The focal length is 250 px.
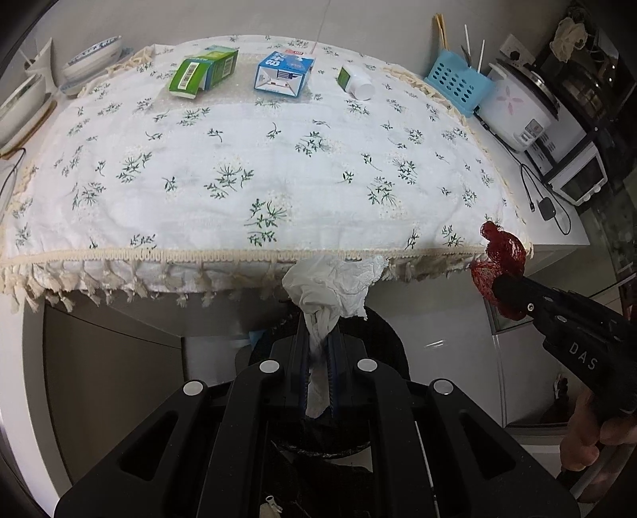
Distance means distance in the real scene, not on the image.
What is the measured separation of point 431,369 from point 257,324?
36.50 inches

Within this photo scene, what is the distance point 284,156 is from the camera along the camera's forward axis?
235 millimetres

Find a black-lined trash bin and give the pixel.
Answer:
(392, 347)

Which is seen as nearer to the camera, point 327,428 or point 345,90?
point 345,90

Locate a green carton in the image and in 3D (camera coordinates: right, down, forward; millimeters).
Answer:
(203, 72), at (-141, -238, 215)

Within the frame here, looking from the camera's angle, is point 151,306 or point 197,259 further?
point 151,306

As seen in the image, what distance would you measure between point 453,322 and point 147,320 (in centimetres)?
136.7

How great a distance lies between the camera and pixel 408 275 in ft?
0.874

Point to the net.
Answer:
(502, 255)

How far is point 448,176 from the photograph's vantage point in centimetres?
29.6

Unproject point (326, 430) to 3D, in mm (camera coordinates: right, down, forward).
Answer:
(19, 317, 383)

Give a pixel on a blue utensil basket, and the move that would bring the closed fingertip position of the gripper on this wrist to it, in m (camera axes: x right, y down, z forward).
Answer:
[458,86], offset (0.351, -0.468, 0.280)

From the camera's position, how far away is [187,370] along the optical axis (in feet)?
2.619

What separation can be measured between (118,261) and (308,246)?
0.165 m

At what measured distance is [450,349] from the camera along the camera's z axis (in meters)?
1.111

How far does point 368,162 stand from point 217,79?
24.8cm

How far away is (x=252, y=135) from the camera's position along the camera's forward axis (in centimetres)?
23.9

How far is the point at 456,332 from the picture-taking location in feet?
3.794

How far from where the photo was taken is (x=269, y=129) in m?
0.248

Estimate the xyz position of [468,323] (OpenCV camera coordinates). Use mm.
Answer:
(891, 359, 1200)

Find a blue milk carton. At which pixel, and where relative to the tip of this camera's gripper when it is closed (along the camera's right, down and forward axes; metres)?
(284, 74), offset (-0.041, -0.277, 0.117)

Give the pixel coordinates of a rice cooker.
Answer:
(518, 112)

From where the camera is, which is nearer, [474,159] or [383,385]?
[383,385]
